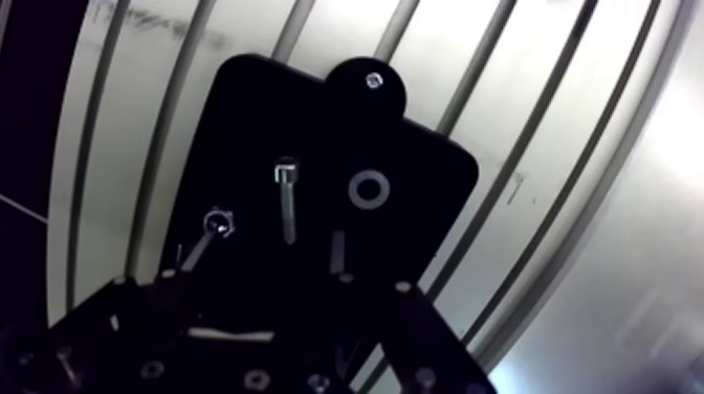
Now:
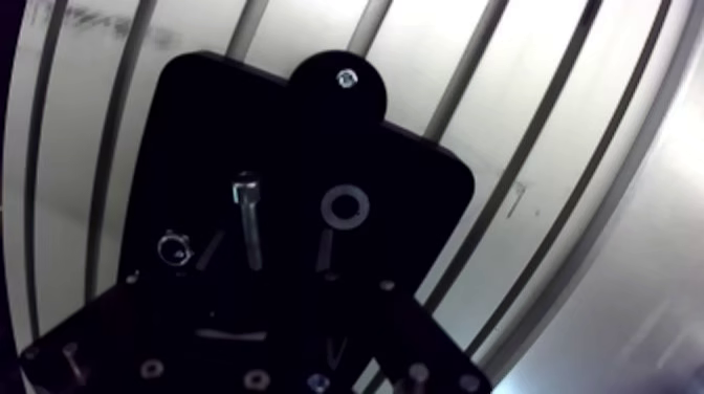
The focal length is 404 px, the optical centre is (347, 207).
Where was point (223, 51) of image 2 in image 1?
[269, 54]
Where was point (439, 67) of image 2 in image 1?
[450, 73]
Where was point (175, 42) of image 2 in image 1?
[227, 45]
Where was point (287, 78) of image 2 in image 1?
[324, 78]
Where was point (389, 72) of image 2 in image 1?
[408, 77]
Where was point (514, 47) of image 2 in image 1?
[513, 57]
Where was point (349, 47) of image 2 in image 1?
[375, 55]
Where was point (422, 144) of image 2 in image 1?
[435, 137]
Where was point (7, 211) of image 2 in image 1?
[56, 190]
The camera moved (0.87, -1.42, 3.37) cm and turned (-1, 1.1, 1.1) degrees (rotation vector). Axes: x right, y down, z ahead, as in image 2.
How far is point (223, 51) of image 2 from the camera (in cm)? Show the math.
Same point in image 1: (269, 54)
Lens distortion: too large to triangulate
Depth ~ 16.4 cm
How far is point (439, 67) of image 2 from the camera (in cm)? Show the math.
Same point in image 1: (450, 73)
Lens distortion: too large to triangulate
Depth ~ 17.4 cm
